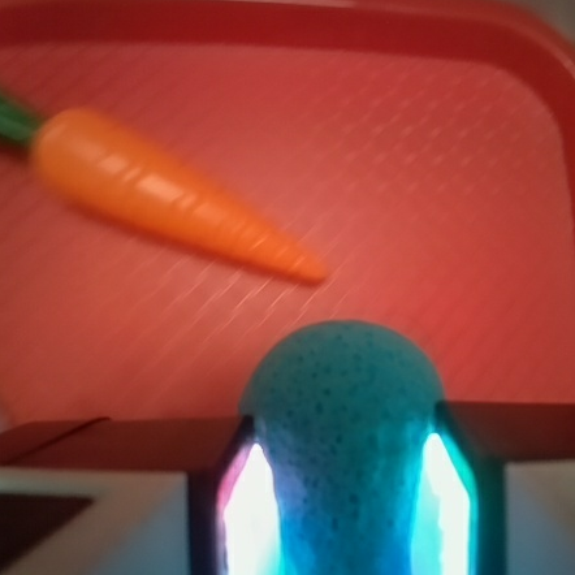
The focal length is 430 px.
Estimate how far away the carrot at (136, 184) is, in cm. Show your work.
Physical size ≈ 2.9 cm
Edge pixels: (115, 222), (159, 147)
Apparent size = √((159 − 115)² + (222 − 147)²) = 87 px
Distance from the camera = focal length × physical size ÷ apparent size = 430 × 2.9 ÷ 87 = 14.3 cm
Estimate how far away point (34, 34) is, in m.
0.148
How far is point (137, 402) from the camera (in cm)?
14.5
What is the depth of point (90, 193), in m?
0.135
